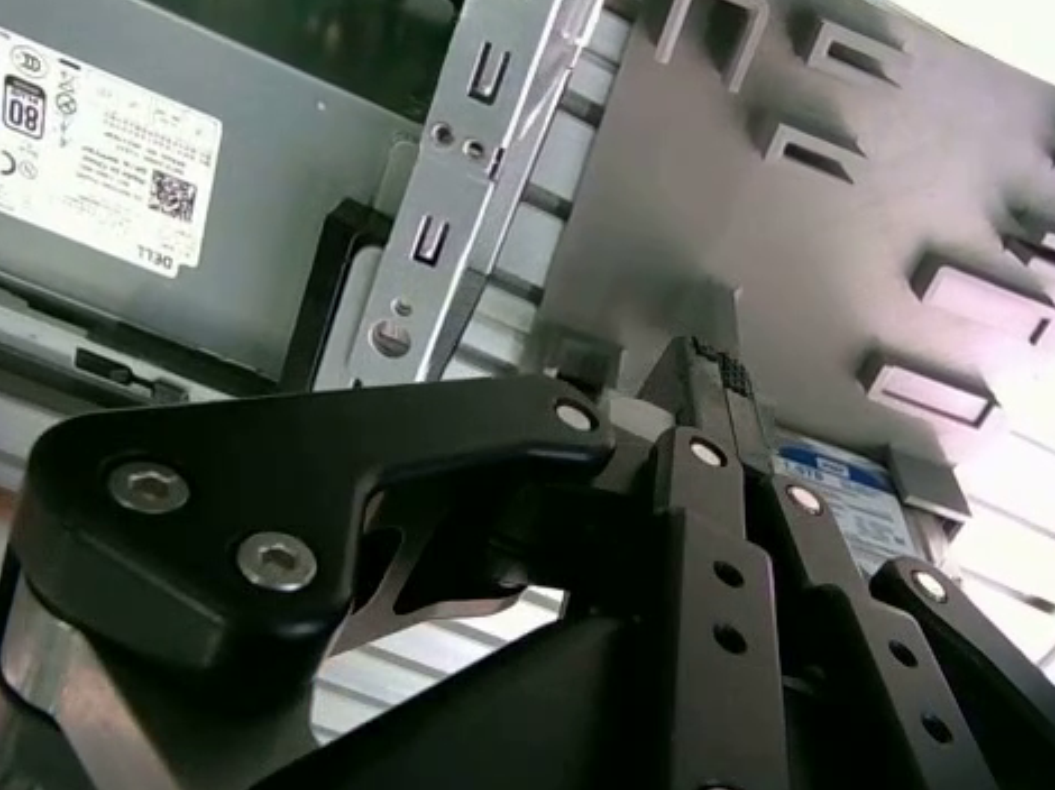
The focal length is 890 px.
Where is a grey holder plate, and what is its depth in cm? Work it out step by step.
Location: (916, 212)
Endpoints: (794, 429), (932, 30)
Size in pixels = √((932 − 794)² + (429 − 30)²) = 422 px
Actual size ≈ 16.9 cm
Depth = focal length × actual size / size in pixels = 890 × 16.9 / 422 = 35.6 cm
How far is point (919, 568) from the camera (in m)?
0.12
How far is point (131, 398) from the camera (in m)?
0.22
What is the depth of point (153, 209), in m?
0.21
